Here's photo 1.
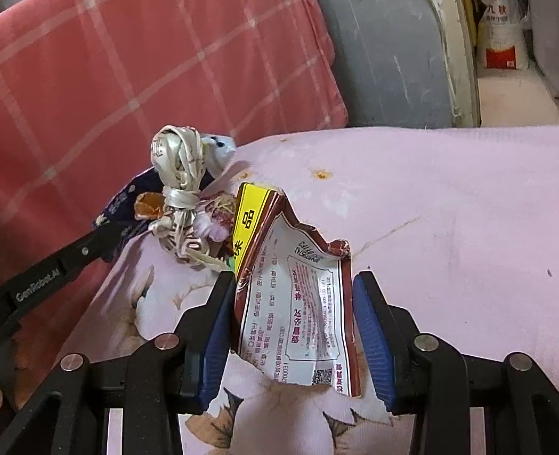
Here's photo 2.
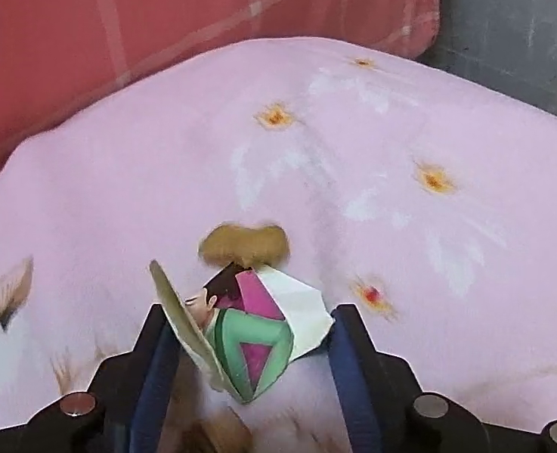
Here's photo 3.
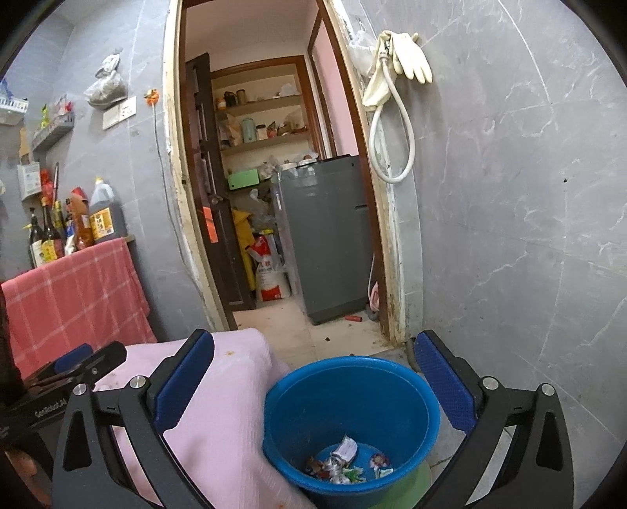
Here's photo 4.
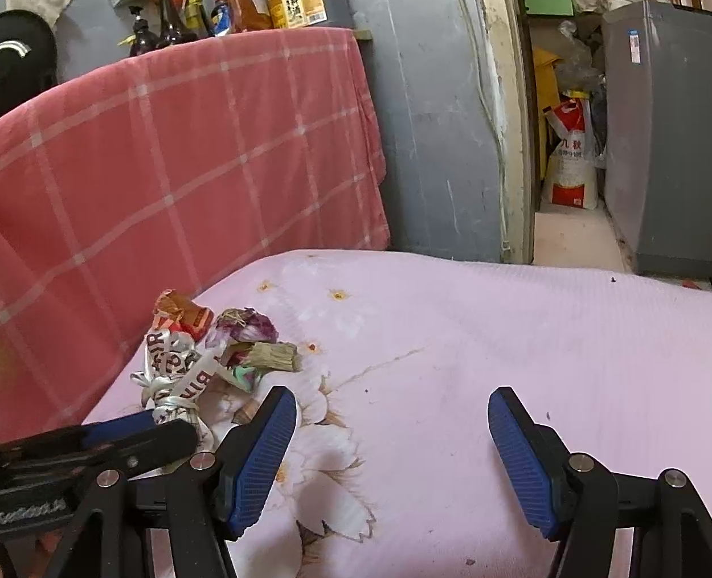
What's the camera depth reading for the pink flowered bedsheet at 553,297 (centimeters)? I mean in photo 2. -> 12.4cm
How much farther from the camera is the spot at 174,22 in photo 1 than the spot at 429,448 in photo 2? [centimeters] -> 20.6cm
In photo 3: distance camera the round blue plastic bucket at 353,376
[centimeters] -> 41.4cm
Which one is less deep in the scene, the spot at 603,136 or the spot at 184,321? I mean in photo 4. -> the spot at 184,321
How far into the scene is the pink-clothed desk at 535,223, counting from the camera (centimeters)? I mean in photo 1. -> 13.3cm
